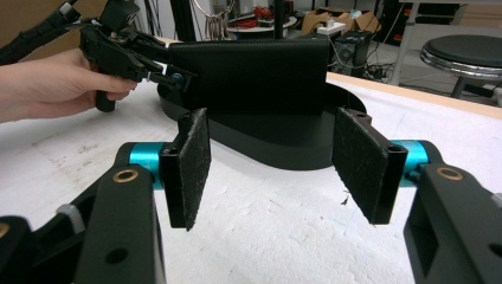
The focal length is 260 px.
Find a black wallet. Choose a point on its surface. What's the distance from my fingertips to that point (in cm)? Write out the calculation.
Where the fingertips would meet: at (271, 156), depth: about 11.2 cm
Black wallet: at (261, 76), depth: about 31.5 cm
Ahead = object depth - fingertip depth = 31.5 - 11.2 = 20.3 cm
Right of the fingertips: about 0.4 cm
Down from the fingertips: about -8.6 cm
Total distance = sqrt(ahead^2 + right^2 + down^2) = sqrt(20.3^2 + 0.4^2 + (-8.6)^2) = 22.1 cm
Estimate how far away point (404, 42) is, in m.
1.497
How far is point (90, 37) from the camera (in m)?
0.278
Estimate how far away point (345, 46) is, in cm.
161.5
